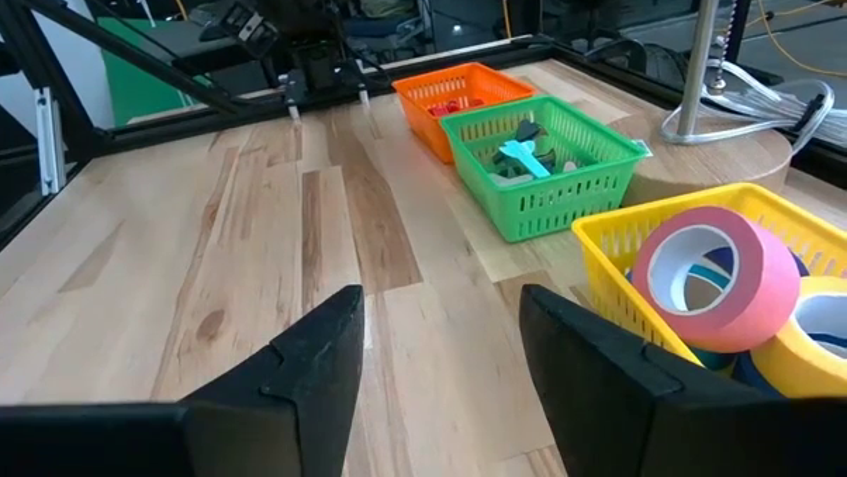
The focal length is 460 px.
<question>In the image from the wrist camera, what shift lines the gripper up on the tape roll at pixel (801, 365) (meters)? Leave out the unit. Count right and down as positive.</question>
<answer>[0.143, 0.058]</answer>
<question>what's the in-plane offset to the pink roll at pixel (729, 327) from the tool tip's line
(Unit: meters) Leave out the unit. Use signs: + is right and down.</question>
<answer>[0.118, 0.046]</answer>
<question>what sideways move puts the gripper in line with the yellow basket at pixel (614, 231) (meters)? Leave out the unit. Positive means right.</question>
<answer>0.109</answer>
<question>Determine the axial distance between the fingertips and the tape roll at pixel (801, 365). (Unit: meters) Leave out the unit.</question>
<answer>0.050</answer>
<question>How far forward of the tool tip is the pink roll at pixel (729, 327), along the tool axis (meters)? Leave out the unit.</question>
<answer>0.058</answer>
